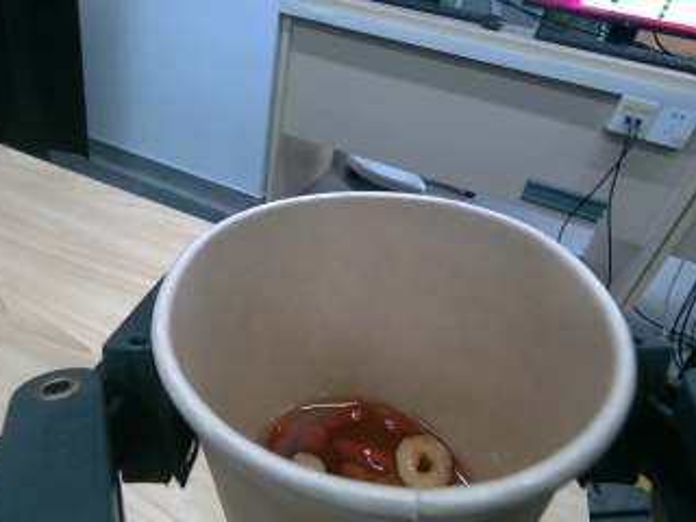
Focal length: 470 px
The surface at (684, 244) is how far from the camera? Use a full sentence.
From the lens, the surface at (684, 244) is about 49.9 inches away.
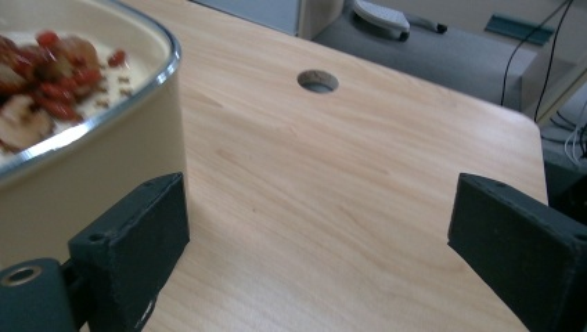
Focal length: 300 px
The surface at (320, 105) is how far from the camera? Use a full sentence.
From the lens, the surface at (320, 105) is about 12.8 inches away.
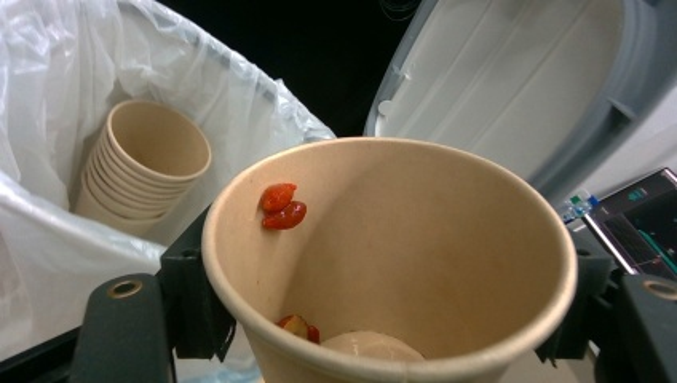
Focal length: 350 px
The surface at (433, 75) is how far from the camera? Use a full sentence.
From the lens, the surface at (433, 75) is about 9.0 inches away.
